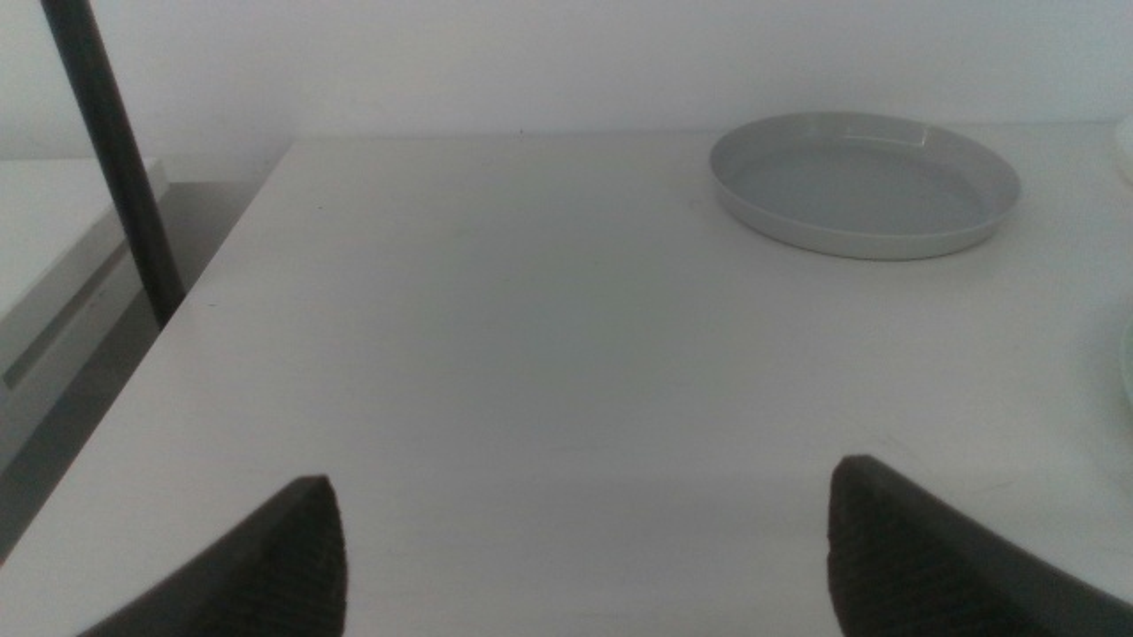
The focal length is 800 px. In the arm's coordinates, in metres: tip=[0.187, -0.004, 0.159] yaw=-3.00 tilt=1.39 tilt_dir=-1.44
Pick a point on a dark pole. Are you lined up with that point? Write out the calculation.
Dark pole: pixel (147, 229)
Going straight down, the gripper lands: below the image
Error right in the image ≈ -0.220 m
Error up in the image ≈ 0.306 m
Image right, in the arm's axes = (cos(yaw), sin(yaw)) = (cos(-3.00), sin(-3.00)) = (-0.990, -0.141)
Image up, in the arm's axes = (-sin(yaw), cos(yaw)) = (0.141, -0.990)
Move = error right × image right + error up × image up = -0.220 × (-0.990, -0.141) + 0.306 × (0.141, -0.990) = (0.261, -0.272) m
New position = tip + move = (0.187, -0.004) + (0.261, -0.272) = (0.448, -0.276) m
Length of the move = √(0.261² + (-0.272)²) = 0.377 m
Lined up (within 0.02 m)? 0.377 ≥ 0.02, so no
